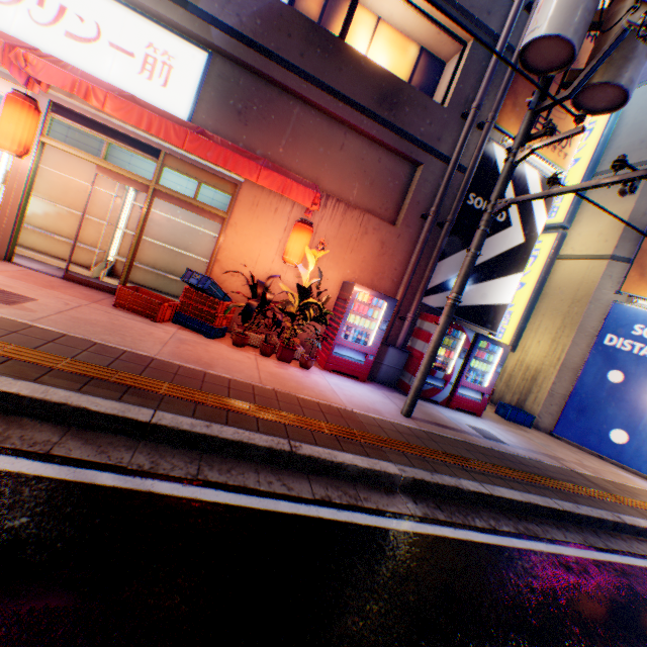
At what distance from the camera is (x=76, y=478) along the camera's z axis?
2291 mm

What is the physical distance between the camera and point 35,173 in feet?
20.3

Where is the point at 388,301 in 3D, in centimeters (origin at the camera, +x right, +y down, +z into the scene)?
(147, -49, 732)

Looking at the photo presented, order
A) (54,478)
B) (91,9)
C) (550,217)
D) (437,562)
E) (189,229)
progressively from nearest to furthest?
(54,478)
(437,562)
(91,9)
(189,229)
(550,217)

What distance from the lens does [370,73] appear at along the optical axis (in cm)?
715

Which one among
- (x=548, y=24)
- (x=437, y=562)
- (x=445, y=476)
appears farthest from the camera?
(x=548, y=24)

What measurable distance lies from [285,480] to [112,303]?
5.12 metres

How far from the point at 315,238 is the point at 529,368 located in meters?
8.77

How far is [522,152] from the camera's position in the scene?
5.54 meters

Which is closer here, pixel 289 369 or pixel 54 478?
pixel 54 478

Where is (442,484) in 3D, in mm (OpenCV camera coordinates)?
(1441, 1956, 3924)

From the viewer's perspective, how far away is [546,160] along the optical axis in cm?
845

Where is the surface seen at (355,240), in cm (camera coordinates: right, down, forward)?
(77, -200, 777)

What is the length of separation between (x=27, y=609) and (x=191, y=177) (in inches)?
278

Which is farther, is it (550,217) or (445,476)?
(550,217)

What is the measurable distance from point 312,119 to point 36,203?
674 centimetres

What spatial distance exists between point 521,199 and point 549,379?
7507 millimetres

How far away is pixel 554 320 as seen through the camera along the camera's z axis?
35.4 ft

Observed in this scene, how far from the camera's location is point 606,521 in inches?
192

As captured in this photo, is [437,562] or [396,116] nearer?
[437,562]

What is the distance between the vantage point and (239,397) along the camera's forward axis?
4137mm

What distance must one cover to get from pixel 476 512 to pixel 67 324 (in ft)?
19.2

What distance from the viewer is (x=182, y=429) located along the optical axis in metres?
3.01
